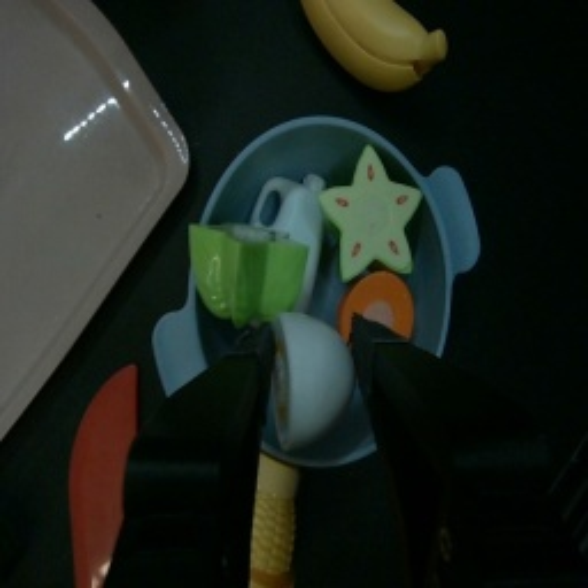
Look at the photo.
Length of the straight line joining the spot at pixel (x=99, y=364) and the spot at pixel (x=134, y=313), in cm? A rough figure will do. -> Just about 3cm.
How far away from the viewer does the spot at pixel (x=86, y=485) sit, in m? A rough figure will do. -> 0.20m from the camera.
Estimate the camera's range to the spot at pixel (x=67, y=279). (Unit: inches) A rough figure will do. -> 8in, roughly.
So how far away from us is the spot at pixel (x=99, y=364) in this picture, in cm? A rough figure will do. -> Roughly 20cm.
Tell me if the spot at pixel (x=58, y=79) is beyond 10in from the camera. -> no
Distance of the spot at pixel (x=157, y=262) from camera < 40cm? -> yes
